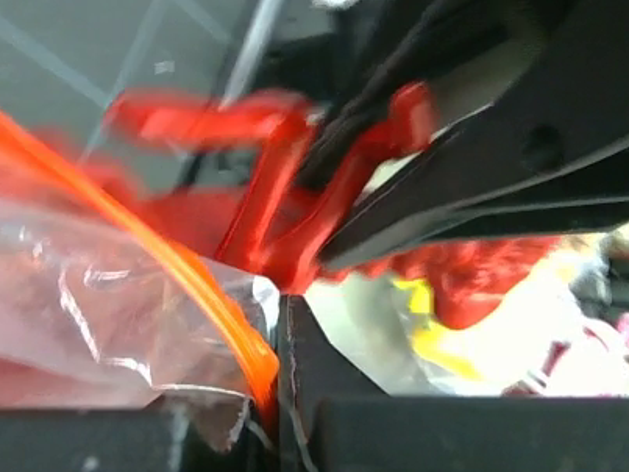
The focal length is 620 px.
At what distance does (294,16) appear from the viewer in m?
0.529

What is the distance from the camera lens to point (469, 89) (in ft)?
0.428

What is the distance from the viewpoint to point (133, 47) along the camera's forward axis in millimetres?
413

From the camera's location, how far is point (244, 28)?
49.5cm

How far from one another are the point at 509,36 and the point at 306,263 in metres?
0.070

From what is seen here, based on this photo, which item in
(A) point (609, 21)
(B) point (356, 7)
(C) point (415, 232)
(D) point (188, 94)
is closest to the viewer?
(A) point (609, 21)

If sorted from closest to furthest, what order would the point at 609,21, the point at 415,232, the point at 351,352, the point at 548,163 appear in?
1. the point at 609,21
2. the point at 548,163
3. the point at 415,232
4. the point at 351,352

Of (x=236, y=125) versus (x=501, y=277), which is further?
(x=501, y=277)

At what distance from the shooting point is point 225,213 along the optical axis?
16.0cm

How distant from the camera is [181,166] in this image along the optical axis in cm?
44.6

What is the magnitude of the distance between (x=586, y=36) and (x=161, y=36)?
0.390 m

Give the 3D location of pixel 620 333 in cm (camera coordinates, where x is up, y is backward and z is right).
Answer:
(-15.6, -100.4, 49.1)

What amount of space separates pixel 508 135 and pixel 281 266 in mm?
66

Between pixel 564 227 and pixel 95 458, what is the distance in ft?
0.451

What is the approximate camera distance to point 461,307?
0.210 m

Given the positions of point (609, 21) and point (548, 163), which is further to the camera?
point (548, 163)

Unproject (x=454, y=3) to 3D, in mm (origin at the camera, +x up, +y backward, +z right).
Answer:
(45, -118, 27)

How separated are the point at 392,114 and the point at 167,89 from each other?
0.335 m

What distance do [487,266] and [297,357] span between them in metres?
0.120

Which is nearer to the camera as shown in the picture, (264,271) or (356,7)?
(264,271)

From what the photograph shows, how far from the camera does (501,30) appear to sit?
0.120 m

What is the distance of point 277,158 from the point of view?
0.444 feet

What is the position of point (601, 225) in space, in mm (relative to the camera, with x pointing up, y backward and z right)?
(2, -142, 65)
